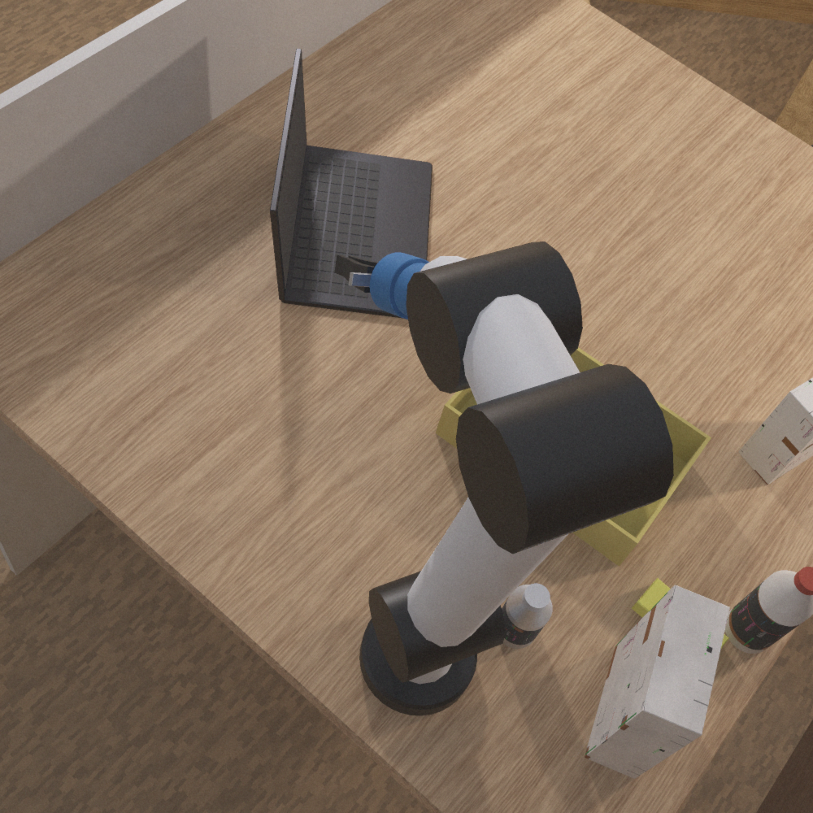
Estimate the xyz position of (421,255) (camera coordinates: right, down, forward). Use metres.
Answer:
(0.023, -0.226, 1.569)

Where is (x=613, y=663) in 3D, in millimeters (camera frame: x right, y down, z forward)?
(252, 313, 1277)

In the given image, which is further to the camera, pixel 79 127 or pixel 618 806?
pixel 79 127

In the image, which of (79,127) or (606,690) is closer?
(606,690)

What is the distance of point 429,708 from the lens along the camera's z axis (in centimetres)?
120.4

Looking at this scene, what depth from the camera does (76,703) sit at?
2031 millimetres

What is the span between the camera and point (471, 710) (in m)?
1.241

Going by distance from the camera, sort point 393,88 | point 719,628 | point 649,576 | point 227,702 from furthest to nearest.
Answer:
1. point 227,702
2. point 393,88
3. point 649,576
4. point 719,628

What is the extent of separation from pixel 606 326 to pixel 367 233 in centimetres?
38.5

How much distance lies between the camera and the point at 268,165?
64.40 inches

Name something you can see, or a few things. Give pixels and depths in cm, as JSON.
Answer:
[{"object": "bottle", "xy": [771, 610], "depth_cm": 123.1}]

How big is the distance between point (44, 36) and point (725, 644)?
2.527 meters

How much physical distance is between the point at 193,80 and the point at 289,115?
9.08 inches

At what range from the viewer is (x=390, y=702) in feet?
3.960

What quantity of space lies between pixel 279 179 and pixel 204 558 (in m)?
0.496

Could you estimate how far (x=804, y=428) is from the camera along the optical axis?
1.349 meters

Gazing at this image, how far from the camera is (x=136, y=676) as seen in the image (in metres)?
2.074

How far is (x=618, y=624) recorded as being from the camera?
4.338 ft
